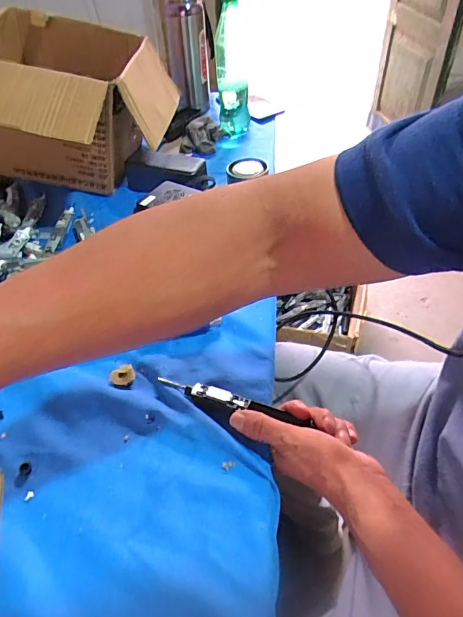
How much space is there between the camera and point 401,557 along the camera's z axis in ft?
0.940

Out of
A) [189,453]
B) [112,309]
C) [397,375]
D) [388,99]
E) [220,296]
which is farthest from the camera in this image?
[388,99]

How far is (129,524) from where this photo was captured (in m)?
0.337

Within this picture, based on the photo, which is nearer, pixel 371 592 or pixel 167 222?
pixel 167 222

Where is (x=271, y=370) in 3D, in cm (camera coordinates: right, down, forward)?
(4.2, 6.4, 43.9)

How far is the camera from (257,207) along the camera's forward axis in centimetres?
26.0

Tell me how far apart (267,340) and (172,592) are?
240mm

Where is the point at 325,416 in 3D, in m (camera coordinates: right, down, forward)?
(0.083, 0.095, 0.374)

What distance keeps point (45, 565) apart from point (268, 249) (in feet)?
0.942

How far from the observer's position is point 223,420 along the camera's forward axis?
15.24 inches

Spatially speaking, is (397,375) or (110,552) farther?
(397,375)

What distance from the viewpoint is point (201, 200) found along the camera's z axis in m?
0.259

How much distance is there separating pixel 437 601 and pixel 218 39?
0.782 metres

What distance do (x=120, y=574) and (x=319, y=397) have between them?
30.9 cm

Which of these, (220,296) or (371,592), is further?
(371,592)

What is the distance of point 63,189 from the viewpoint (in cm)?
67.9

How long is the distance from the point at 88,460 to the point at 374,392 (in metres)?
0.333

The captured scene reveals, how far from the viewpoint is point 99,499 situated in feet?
1.150

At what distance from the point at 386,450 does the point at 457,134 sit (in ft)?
1.206

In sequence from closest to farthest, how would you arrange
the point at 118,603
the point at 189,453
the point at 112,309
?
the point at 112,309, the point at 118,603, the point at 189,453

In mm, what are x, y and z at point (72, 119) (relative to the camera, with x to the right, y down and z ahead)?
(-201, -239, 512)

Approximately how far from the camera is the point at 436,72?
158.5cm

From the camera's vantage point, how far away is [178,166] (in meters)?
0.642
